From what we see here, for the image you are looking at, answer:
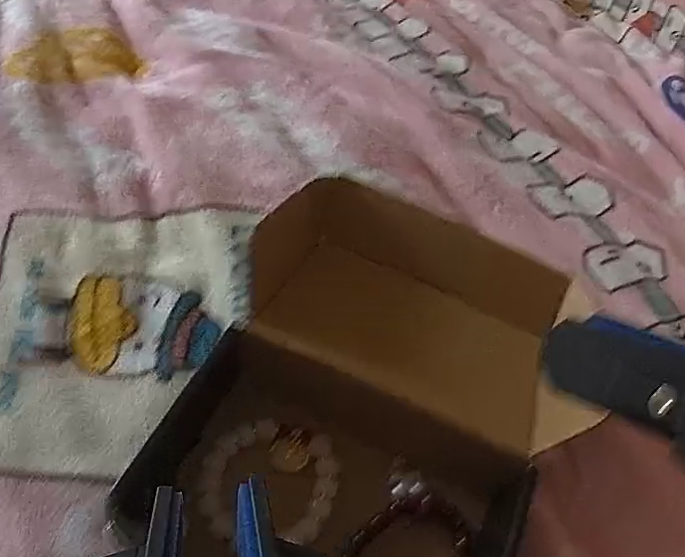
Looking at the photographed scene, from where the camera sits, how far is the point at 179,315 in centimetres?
31.1

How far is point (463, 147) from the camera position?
1.463 ft

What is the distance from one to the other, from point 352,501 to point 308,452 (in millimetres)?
31

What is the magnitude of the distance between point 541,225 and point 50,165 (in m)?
0.334

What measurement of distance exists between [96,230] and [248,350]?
0.446 ft

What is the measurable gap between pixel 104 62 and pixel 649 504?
519mm

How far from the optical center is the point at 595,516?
273 mm

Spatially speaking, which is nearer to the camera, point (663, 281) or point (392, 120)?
point (663, 281)

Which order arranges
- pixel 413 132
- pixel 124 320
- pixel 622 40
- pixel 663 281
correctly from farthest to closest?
pixel 622 40, pixel 413 132, pixel 663 281, pixel 124 320

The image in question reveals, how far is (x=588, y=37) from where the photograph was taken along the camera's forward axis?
2.173ft

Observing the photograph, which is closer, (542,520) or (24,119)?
(542,520)

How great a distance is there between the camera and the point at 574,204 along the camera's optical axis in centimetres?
43.0

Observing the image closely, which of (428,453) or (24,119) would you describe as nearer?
(428,453)

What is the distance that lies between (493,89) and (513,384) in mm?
327

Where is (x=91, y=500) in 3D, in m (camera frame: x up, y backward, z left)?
(-0.093, -0.229, 0.104)

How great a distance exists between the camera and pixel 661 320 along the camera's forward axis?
370mm

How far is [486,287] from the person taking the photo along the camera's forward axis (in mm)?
341

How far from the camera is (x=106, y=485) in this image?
236mm

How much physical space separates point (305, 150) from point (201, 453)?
231mm

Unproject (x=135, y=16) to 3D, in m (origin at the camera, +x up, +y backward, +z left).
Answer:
(0.265, -0.542, 0.189)

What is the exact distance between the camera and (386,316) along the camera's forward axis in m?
0.309

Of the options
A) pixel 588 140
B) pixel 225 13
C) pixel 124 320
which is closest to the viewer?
pixel 124 320

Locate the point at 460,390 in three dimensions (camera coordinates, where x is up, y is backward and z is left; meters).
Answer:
(-0.050, -0.279, -0.056)
